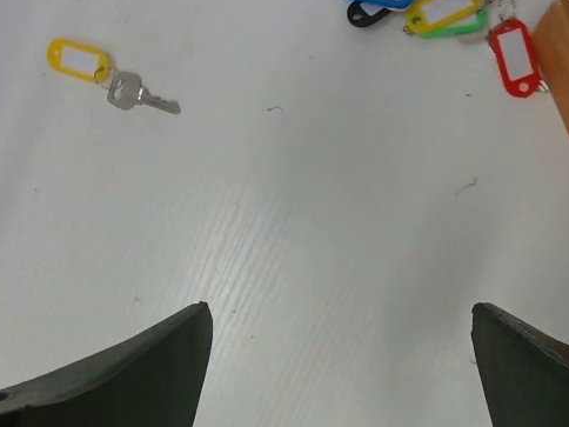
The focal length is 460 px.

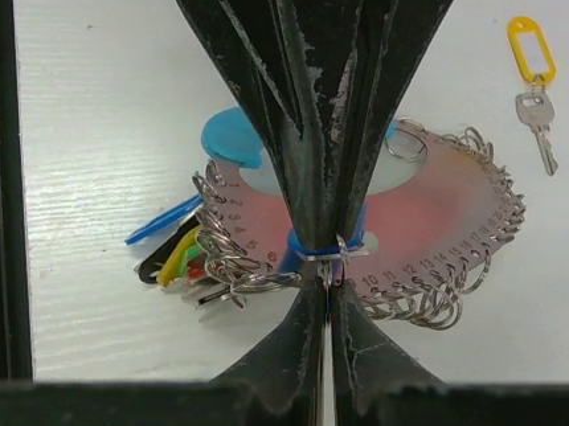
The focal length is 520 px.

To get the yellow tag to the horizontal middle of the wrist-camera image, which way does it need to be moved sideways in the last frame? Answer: left
